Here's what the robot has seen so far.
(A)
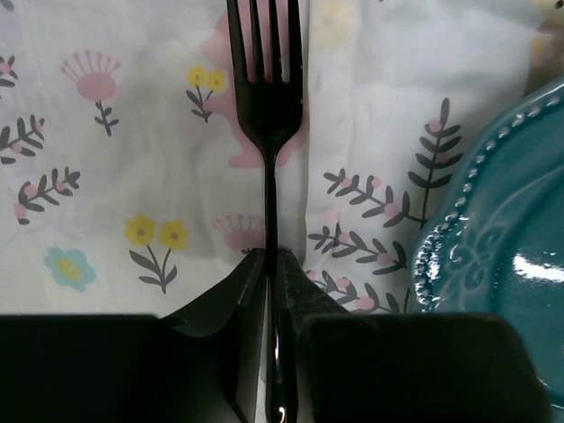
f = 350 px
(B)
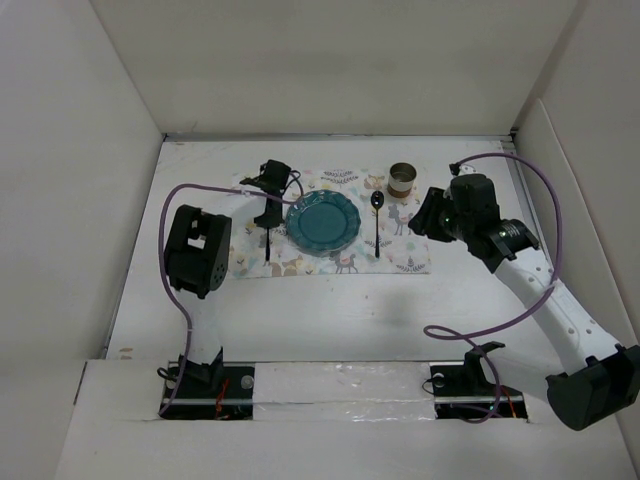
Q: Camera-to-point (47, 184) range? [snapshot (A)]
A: 15.0 cm.
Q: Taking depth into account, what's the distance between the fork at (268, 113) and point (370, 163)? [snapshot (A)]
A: 4.1 cm.
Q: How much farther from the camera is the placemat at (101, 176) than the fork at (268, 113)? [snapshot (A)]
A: 2.2 cm.
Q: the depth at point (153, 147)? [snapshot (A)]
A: 13.7 cm.
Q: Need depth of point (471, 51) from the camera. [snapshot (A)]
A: 10.9 cm.
